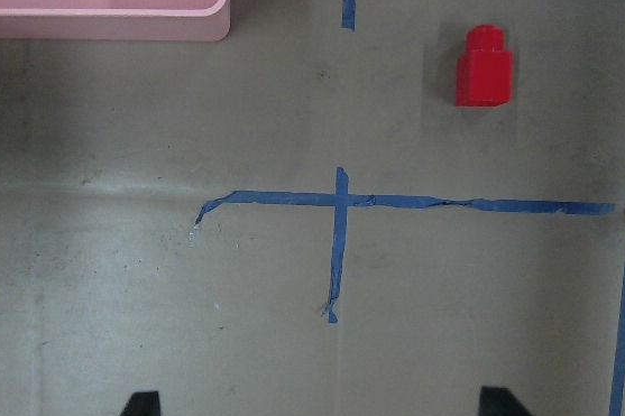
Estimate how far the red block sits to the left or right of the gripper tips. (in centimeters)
right 13.8 cm
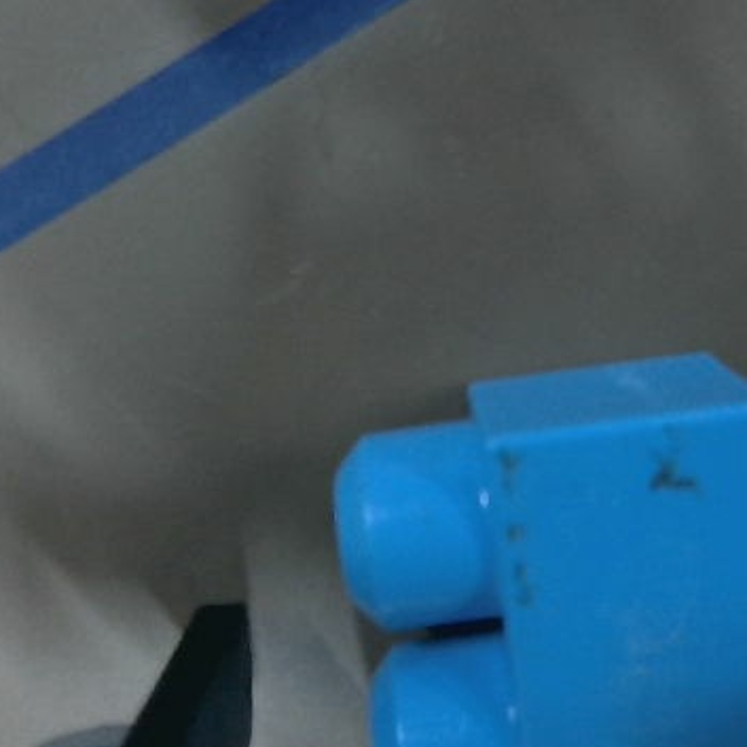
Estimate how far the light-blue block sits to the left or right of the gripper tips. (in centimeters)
right 0.5 cm
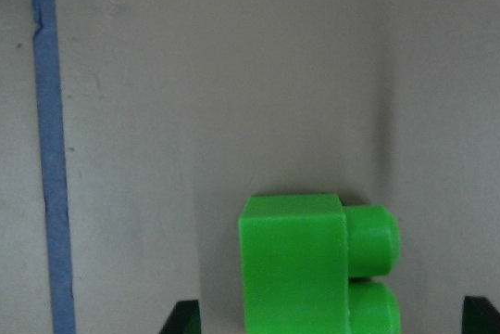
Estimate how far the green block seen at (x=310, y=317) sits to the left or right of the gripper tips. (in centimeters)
left 0.7 cm
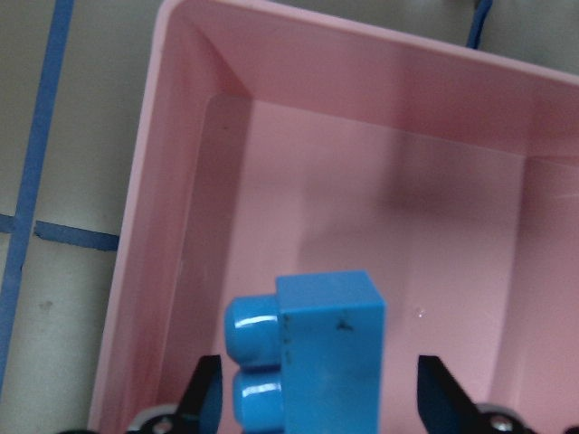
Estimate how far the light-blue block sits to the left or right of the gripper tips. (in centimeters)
left 0.8 cm
